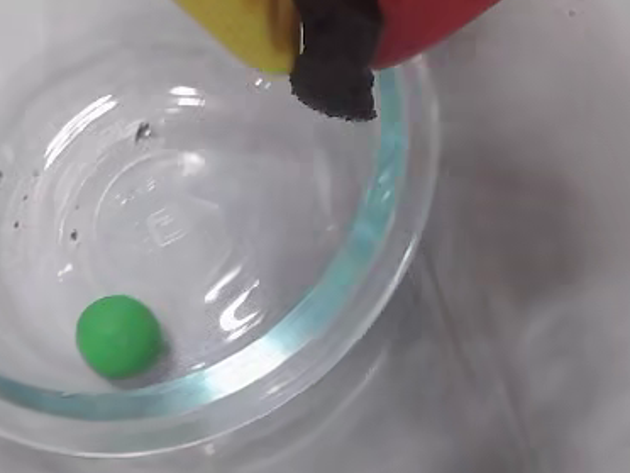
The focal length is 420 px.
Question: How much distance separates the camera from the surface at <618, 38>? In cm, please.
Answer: The depth is 17 cm.

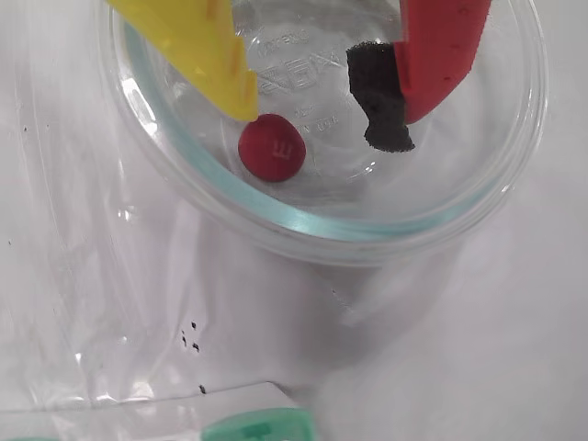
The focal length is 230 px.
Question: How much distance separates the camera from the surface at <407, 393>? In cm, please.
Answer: The depth is 11 cm.

